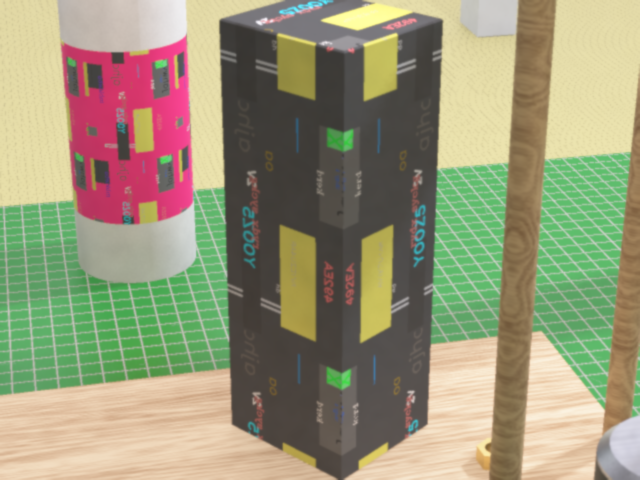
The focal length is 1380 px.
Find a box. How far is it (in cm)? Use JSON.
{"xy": [330, 224], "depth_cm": 61.2}
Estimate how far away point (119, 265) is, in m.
0.86
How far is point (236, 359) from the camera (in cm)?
68.9
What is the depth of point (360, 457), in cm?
67.1
